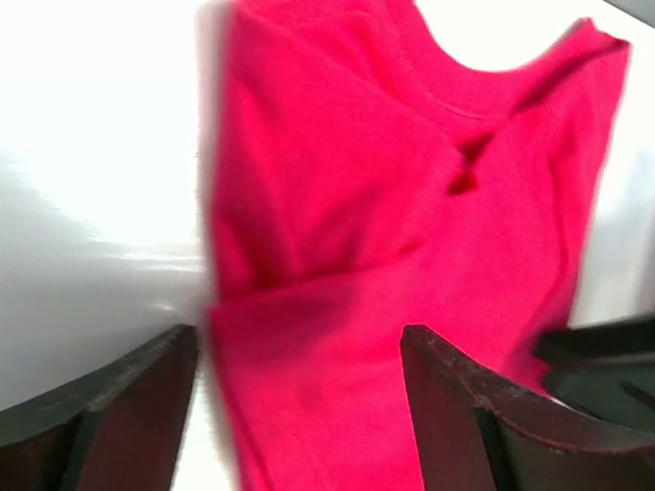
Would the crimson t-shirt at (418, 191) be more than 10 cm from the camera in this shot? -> Yep.
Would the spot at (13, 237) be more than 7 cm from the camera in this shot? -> Yep.
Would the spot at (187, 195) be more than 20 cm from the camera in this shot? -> Nope.
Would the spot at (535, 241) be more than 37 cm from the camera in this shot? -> Nope.
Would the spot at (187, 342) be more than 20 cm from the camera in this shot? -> Nope.
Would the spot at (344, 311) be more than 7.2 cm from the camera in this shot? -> Yep.
